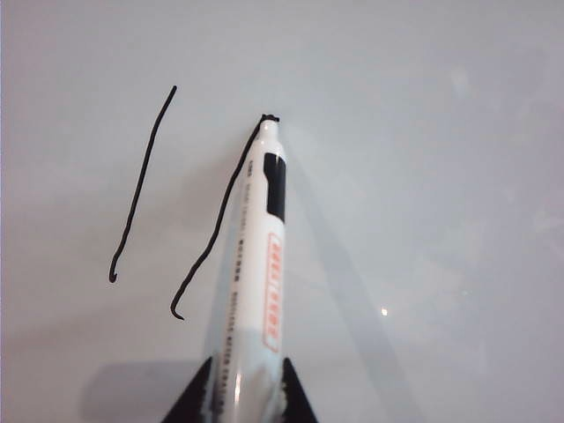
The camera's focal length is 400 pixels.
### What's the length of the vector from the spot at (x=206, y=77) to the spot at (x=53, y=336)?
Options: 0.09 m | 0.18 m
0.18 m

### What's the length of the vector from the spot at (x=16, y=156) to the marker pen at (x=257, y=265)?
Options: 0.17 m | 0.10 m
0.17 m

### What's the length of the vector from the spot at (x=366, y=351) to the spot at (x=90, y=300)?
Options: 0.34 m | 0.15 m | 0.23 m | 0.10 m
0.15 m

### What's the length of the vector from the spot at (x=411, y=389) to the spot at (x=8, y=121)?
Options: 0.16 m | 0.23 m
0.23 m

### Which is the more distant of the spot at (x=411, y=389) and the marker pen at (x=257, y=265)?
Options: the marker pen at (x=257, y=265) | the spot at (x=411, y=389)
the spot at (x=411, y=389)

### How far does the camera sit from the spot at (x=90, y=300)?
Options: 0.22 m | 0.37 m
0.22 m

